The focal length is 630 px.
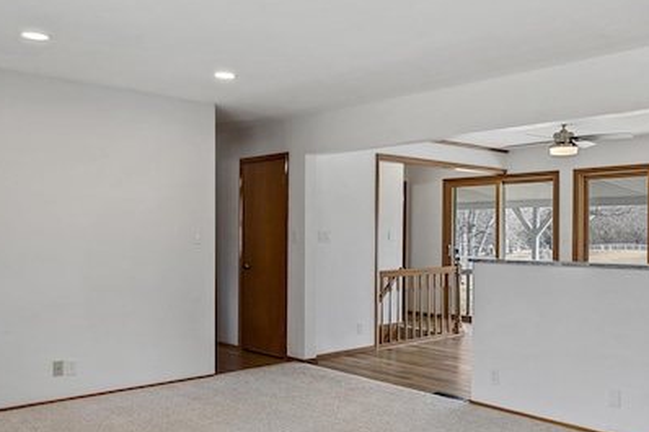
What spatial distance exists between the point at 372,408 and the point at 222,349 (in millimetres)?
2954

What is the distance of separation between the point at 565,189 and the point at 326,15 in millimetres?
5350

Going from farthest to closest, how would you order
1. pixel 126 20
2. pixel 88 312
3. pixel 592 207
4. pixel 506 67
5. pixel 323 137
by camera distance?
pixel 592 207
pixel 323 137
pixel 88 312
pixel 506 67
pixel 126 20

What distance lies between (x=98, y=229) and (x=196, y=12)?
237 cm

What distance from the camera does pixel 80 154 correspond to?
16.8 ft

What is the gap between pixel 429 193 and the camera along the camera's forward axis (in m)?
9.76

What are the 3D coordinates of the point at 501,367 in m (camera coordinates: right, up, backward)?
(1.32, -1.13, -4.57)

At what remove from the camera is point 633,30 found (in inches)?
138

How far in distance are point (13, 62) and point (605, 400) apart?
15.2 feet

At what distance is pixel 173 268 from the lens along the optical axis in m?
5.60

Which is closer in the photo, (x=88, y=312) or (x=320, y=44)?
(x=320, y=44)

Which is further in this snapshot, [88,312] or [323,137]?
[323,137]

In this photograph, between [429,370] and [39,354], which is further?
[429,370]

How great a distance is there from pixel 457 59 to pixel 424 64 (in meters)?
0.24

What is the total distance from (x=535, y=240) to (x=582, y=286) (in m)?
4.38

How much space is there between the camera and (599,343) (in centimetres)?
401

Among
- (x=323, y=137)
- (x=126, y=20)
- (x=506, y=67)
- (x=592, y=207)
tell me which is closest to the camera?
(x=126, y=20)

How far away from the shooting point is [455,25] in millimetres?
3531

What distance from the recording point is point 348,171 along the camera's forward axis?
6869 mm

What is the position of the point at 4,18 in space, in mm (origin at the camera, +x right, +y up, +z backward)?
(-1747, 1075, -3656)

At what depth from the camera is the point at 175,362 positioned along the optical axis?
5.58 metres

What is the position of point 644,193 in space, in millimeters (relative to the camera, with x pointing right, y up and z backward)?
(3745, 269, -7136)

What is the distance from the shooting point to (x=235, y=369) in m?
6.05
